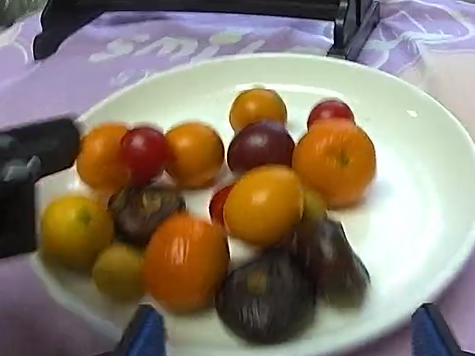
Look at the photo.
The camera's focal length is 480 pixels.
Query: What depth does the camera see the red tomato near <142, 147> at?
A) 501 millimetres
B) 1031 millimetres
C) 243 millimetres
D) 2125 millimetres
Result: C) 243 millimetres
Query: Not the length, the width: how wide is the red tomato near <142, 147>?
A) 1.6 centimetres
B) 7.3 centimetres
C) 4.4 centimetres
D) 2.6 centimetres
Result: D) 2.6 centimetres
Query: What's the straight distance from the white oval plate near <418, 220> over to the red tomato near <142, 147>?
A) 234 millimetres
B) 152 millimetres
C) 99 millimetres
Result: B) 152 millimetres
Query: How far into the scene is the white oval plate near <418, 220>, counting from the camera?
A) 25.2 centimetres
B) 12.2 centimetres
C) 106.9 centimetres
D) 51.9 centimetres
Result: A) 25.2 centimetres
